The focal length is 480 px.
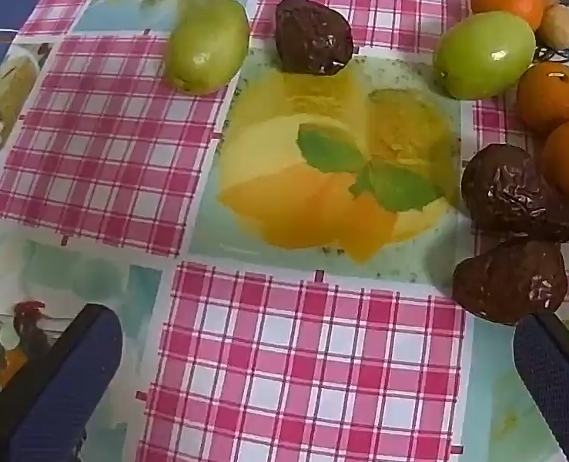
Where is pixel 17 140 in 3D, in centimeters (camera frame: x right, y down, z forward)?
(-15.6, -4.7, 23.9)

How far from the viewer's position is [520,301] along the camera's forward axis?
156 millimetres

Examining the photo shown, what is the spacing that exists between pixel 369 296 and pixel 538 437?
0.306 ft

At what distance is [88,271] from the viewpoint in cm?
20.7

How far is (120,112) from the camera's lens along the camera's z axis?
0.24 meters

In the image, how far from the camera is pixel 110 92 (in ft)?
0.79

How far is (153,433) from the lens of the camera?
179 mm

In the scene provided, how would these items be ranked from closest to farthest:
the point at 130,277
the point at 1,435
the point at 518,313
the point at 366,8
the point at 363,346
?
the point at 1,435, the point at 518,313, the point at 363,346, the point at 130,277, the point at 366,8

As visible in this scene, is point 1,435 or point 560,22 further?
point 560,22

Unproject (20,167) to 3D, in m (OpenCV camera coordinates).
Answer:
(-0.147, -0.031, 0.232)

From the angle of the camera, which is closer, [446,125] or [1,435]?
[1,435]

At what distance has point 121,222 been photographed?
0.21 m

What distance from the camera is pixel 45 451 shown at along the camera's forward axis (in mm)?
72

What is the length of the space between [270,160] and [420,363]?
111 millimetres

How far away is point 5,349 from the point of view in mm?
198

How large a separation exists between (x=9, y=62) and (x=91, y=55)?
0.227ft

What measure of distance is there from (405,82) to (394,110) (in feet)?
0.06

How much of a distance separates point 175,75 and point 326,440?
0.17 m

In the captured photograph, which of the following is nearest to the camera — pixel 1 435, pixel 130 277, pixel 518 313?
pixel 1 435

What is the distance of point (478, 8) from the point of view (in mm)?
211

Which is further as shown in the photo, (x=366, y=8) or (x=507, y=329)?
(x=366, y=8)

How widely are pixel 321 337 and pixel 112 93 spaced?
170mm

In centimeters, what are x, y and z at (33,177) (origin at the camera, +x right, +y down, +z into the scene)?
(-13.6, -2.5, 22.9)
